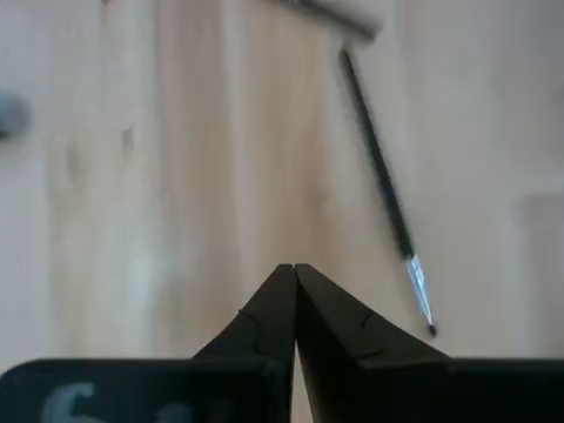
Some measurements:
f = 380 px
What's the z-distance of the thin brush at 384,190 from the camera? Roughly is fine.
=> 0.18 metres.
camera to the spot at 240,109 distance pls
Roughly is fine.
=> 0.18 metres.
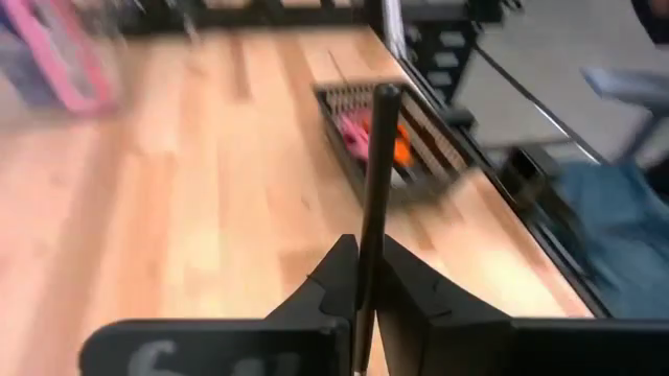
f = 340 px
What's the z-distance of the thin dark-handled brush at 375,198 from the camera? Roughly is fine.
=> 0.08 metres.
camera to the spot at 313,136 distance pls
Roughly is fine.
=> 0.39 metres.
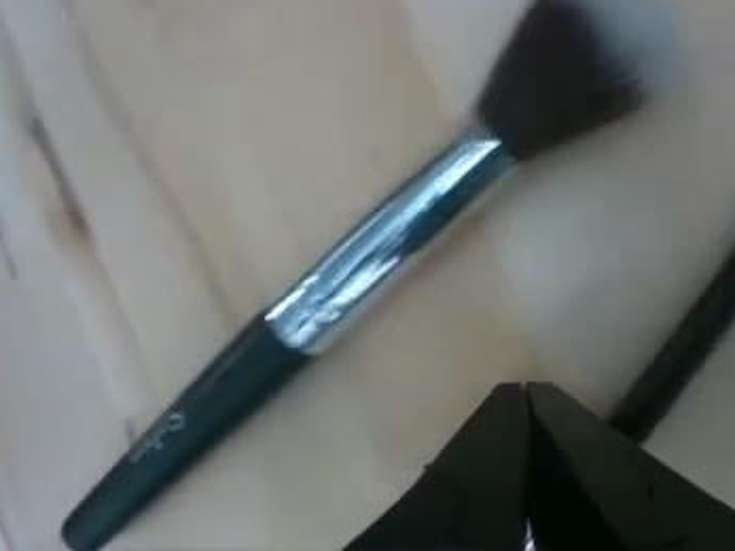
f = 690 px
What's the z-distance of the fluffy brush at 373,270 from the camera? Roughly is fine.
=> 0.10 metres.
camera to the spot at 714,100 distance pls
Roughly is fine.
=> 0.08 metres.
